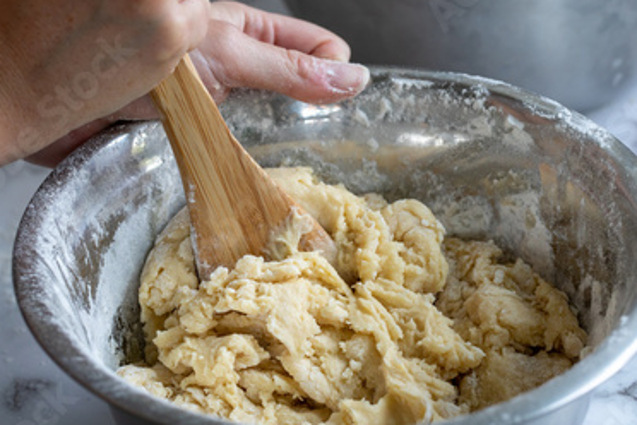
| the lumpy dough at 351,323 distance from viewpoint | 62.8 cm |
